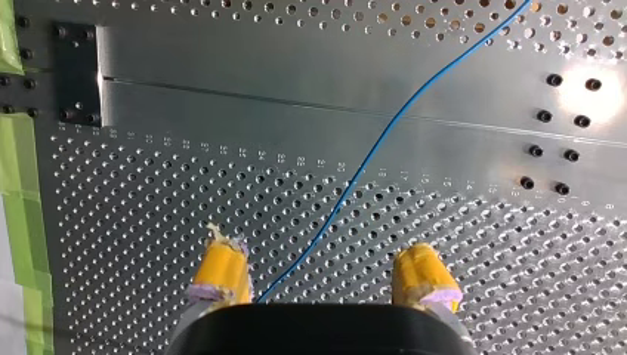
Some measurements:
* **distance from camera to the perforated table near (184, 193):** 46.8 centimetres
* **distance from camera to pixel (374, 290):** 46.2 centimetres
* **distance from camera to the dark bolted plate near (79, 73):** 44.4 centimetres
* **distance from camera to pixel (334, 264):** 46.2 centimetres
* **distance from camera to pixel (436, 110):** 39.5 centimetres
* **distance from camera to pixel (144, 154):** 46.4 centimetres
